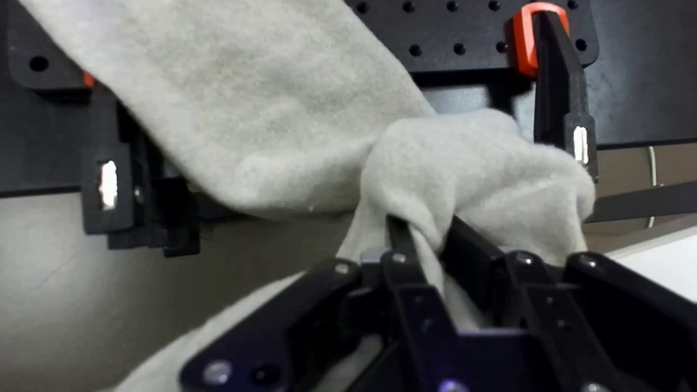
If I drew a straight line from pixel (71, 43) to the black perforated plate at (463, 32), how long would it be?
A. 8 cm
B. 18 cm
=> B
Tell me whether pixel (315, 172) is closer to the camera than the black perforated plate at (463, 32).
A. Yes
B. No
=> A
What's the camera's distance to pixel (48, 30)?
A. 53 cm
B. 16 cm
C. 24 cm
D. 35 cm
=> B
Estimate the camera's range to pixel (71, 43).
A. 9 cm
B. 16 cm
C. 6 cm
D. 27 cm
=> B
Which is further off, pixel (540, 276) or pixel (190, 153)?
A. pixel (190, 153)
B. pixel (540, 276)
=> A
